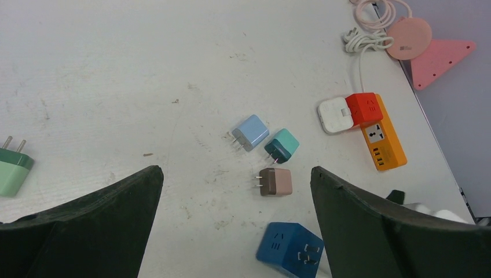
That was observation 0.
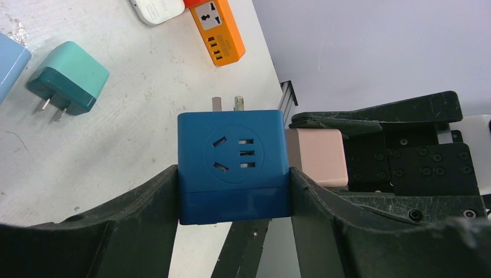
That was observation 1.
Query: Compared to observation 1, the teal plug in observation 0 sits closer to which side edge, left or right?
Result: Right
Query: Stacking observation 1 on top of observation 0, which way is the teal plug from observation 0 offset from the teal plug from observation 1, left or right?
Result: Right
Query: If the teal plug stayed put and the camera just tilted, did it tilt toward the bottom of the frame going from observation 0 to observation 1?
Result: Yes
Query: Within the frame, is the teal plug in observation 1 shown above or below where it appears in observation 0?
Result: Above
